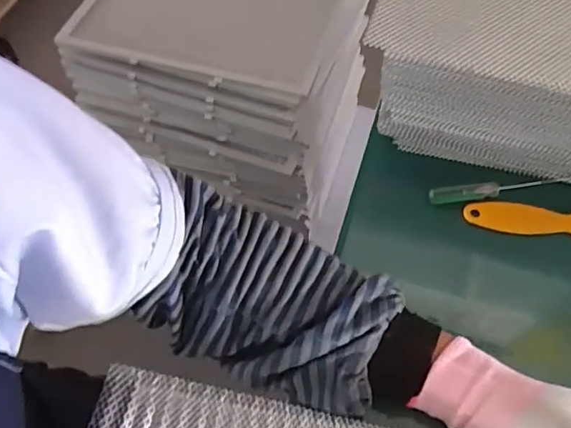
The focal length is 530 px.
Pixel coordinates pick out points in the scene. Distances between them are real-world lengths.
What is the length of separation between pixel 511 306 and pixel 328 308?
378 mm

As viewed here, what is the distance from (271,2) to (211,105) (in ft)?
1.203

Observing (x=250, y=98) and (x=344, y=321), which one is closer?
(x=344, y=321)

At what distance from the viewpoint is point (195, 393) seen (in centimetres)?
32.7

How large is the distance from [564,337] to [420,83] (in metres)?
0.407

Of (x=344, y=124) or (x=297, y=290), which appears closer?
(x=297, y=290)

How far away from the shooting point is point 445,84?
391 mm

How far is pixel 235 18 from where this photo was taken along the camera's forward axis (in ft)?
3.307

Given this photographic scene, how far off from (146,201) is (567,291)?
0.504 metres

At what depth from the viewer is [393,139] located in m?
0.476

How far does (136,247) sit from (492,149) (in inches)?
12.12

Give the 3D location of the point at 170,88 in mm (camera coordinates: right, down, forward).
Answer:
(-143, -158, 669)

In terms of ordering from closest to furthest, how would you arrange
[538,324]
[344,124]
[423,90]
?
[423,90]
[538,324]
[344,124]

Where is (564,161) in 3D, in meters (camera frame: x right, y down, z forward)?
(0.232, -0.044, 0.429)

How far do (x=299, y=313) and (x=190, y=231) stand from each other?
0.088 meters

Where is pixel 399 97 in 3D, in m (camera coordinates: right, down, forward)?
(0.093, -0.095, 0.423)

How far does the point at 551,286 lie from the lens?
606mm

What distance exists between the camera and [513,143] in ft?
1.404

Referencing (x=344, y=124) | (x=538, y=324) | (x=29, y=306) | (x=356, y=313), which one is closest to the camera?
(x=29, y=306)

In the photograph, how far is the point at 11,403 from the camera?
29.8 centimetres

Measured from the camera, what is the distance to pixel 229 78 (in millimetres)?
627

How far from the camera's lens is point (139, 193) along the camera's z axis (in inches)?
12.29

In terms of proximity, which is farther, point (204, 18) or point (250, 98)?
point (204, 18)
